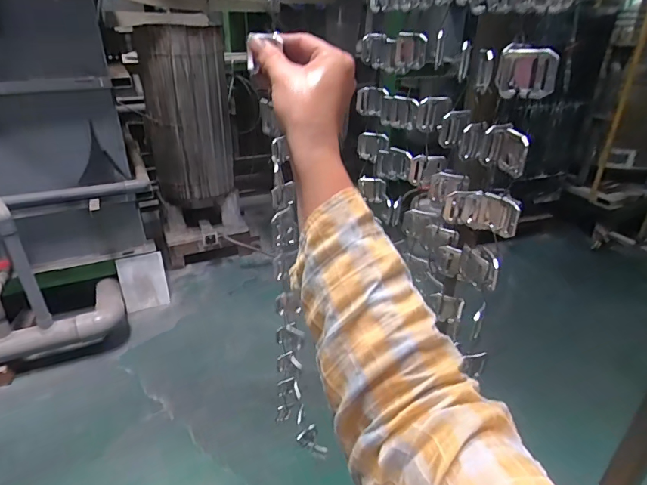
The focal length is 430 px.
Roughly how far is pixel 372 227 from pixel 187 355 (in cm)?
182.0

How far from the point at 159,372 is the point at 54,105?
1201 millimetres

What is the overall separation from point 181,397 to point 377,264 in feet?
5.514

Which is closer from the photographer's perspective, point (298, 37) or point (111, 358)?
point (298, 37)

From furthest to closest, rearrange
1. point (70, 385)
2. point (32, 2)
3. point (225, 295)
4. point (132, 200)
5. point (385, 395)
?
point (225, 295), point (132, 200), point (70, 385), point (32, 2), point (385, 395)

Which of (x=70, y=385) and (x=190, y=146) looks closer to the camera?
(x=70, y=385)

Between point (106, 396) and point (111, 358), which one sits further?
point (111, 358)

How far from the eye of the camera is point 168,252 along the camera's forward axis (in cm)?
261.8

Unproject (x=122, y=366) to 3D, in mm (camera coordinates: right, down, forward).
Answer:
(-897, 553, 1896)

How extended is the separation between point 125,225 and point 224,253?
727mm

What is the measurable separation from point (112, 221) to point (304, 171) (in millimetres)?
1975

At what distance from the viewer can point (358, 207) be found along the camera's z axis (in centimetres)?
32.3

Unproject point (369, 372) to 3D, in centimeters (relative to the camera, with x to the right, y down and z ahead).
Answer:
(3.1, 8.9, 29.2)

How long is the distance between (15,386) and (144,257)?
2.506ft

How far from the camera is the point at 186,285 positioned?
254.9cm

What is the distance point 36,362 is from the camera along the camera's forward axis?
6.162 ft

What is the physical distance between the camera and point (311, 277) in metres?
0.323

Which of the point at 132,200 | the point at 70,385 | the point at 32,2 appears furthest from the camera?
the point at 132,200

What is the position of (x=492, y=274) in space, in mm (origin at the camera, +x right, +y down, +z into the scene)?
(142, 27, 359)

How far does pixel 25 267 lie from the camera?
170.0cm

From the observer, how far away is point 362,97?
0.500 metres

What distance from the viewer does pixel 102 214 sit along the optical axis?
1.990 m

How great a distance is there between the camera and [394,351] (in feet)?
0.961
